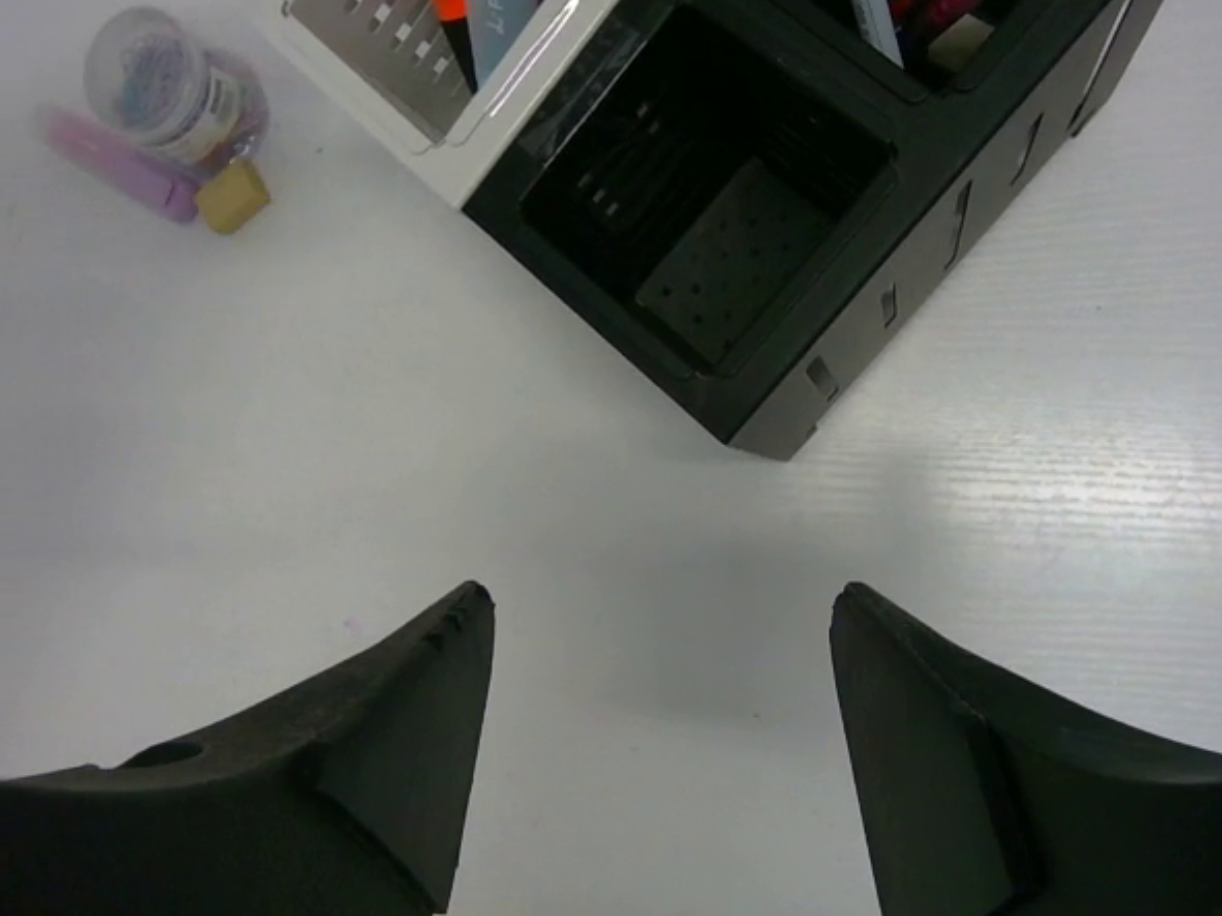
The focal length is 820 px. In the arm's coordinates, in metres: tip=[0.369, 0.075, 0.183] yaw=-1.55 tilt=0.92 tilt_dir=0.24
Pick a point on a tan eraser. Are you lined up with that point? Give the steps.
Tan eraser: at (236, 195)
Going straight down, the gripper lands at: (795, 555)
Offset right in the picture: about -0.272 m
Offset up in the picture: about 0.179 m
Picture right, in the arm's axes = (cos(yaw), sin(yaw)) = (cos(-1.55), sin(-1.55)) = (0.021, -1.000)
Picture up, in the arm's axes = (-sin(yaw), cos(yaw)) = (1.000, 0.021)
Move = offset right * picture right + offset up * picture up = -0.272 * (0.021, -1.000) + 0.179 * (1.000, 0.021) = (0.173, 0.276) m
New position = tip + move = (0.369, 0.075) + (0.173, 0.276) = (0.542, 0.351) m
Distance to move = sqrt(0.173^2 + 0.276^2) = 0.326 m
Lined up (within 0.02 m)? 0.326 >= 0.02, so no
